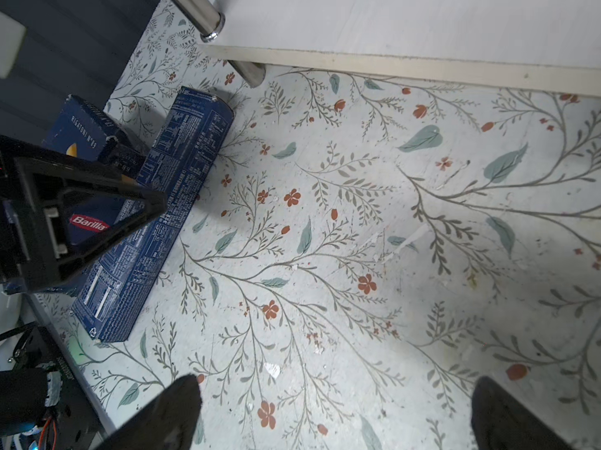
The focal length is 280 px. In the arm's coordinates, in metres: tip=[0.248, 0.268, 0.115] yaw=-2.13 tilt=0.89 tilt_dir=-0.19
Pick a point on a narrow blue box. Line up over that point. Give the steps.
Narrow blue box: pixel (119, 279)
Going straight down, the gripper lands at: (402, 370)
Gap right in the picture ≈ -0.274 m
Gap up in the picture ≈ 0.072 m
Picture right, in the arm's axes = (cos(yaw), sin(yaw)) = (cos(-2.13), sin(-2.13)) = (-0.531, -0.848)
Picture up, in the arm's axes = (-sin(yaw), cos(yaw)) = (0.848, -0.531)
Move = gap right × picture right + gap up × picture up = -0.274 × (-0.531, -0.848) + 0.072 × (0.848, -0.531) = (0.207, 0.194) m
Goal = tip + move = (0.248, 0.268) + (0.207, 0.194) = (0.455, 0.462) m
Distance to move = √(0.207² + 0.194²) = 0.284 m
Lined up to begin with (within 0.02 m)? 0.284 ≥ 0.02, so no
